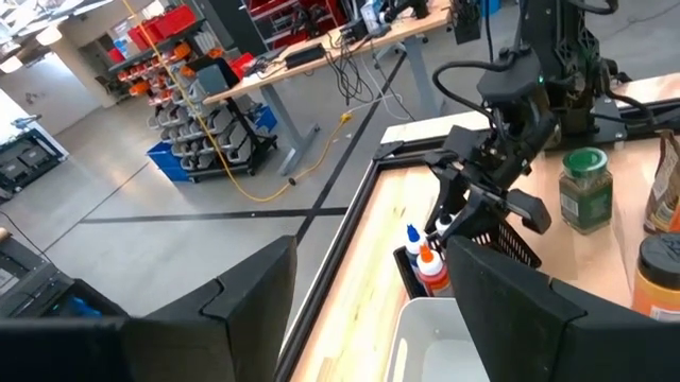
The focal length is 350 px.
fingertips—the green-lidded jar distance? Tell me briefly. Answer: It measures 40.2 cm.
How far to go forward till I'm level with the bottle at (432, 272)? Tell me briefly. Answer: 23.9 cm from the fingertips.
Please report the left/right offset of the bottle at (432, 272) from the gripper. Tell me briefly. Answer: It comes to 9.1 cm right.
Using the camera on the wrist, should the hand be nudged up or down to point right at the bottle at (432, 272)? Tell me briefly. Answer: Move down in the image.
